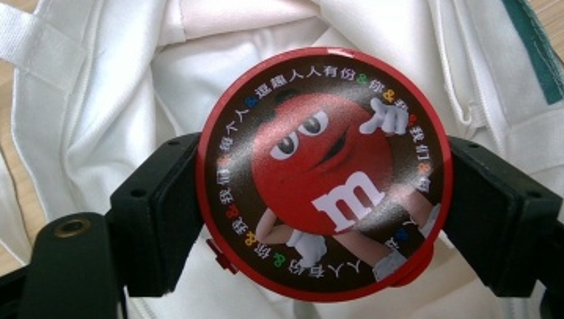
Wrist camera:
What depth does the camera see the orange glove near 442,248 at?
No orange glove in view, so I can't say.

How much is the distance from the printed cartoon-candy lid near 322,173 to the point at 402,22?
Somewhere around 0.159 m.

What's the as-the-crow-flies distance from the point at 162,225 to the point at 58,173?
About 0.126 m, straight-line.

